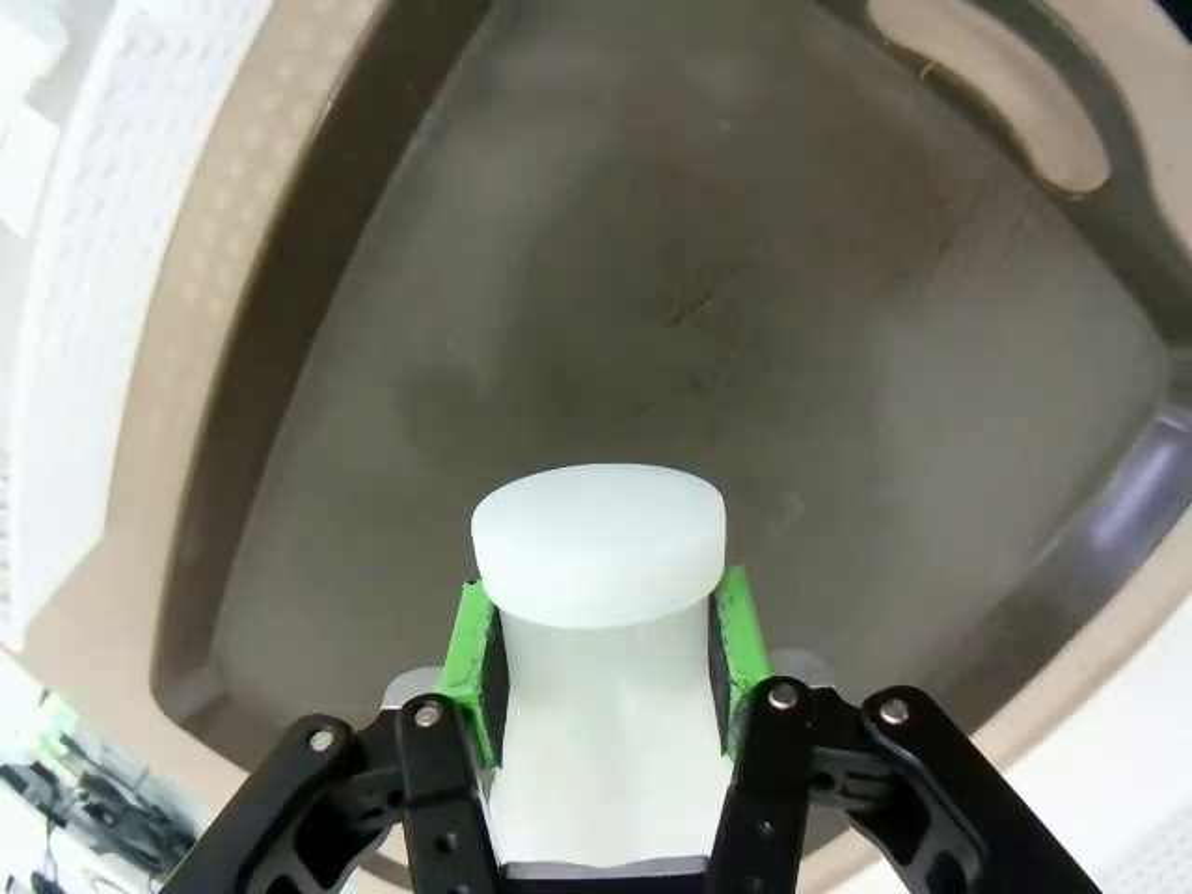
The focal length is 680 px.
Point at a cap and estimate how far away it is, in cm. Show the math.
Location: (596, 539)
Opposite edges: (474, 546), (725, 546)
Size in the image = 725 - 474 = 251 px
Real size ~ 5.0 cm
Distance from the camera = focal length * real size / size in the image = 680 * 5.0 / 251 = 13.5 cm
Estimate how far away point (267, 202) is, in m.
0.185
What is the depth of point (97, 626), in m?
0.283
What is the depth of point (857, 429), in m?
0.197
